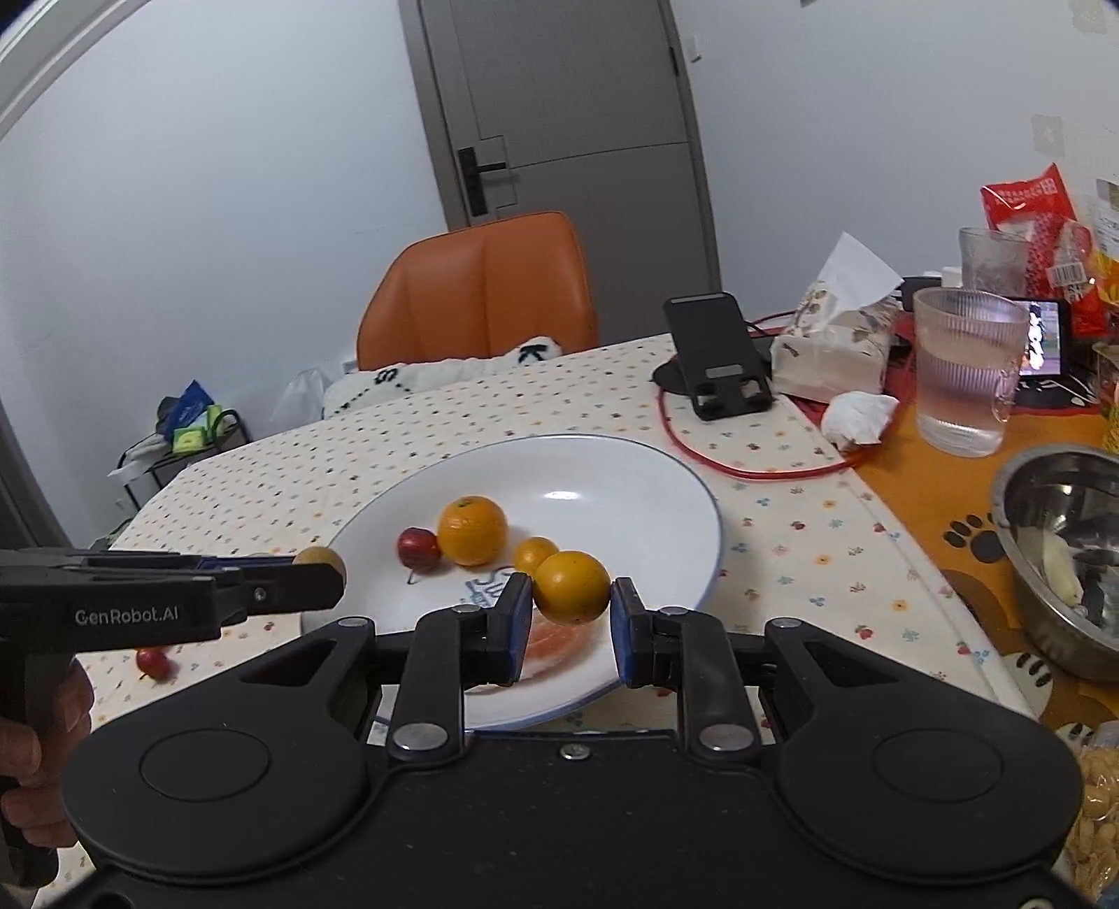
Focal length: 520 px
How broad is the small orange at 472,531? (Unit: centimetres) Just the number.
3.8
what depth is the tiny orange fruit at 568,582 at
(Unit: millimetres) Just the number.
129
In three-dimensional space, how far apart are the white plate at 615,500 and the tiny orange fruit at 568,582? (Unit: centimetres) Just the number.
16.6
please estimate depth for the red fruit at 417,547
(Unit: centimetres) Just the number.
27.7
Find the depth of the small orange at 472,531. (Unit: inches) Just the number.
10.6
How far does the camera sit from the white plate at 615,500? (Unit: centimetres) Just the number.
29.3
